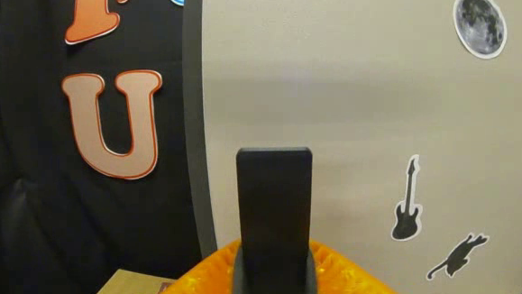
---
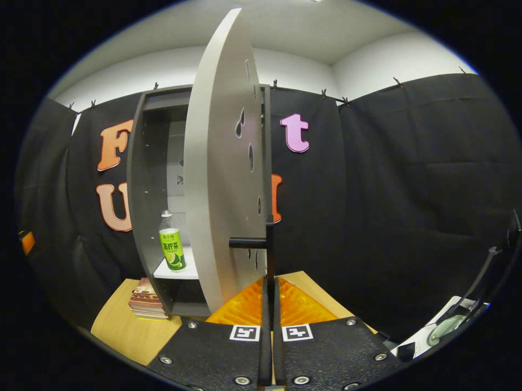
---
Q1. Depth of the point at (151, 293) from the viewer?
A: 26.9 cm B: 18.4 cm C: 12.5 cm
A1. B

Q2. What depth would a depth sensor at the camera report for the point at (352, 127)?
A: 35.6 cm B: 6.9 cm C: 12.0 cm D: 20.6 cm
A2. A

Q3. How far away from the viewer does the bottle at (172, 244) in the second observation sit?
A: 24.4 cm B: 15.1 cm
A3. B

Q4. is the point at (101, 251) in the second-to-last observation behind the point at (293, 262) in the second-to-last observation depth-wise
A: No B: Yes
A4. B

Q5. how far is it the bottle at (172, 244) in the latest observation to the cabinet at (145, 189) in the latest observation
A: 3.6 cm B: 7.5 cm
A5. B

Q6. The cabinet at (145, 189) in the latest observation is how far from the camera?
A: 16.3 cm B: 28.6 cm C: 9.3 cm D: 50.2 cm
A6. A

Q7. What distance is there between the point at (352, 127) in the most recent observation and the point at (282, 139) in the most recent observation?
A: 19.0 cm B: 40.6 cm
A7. A

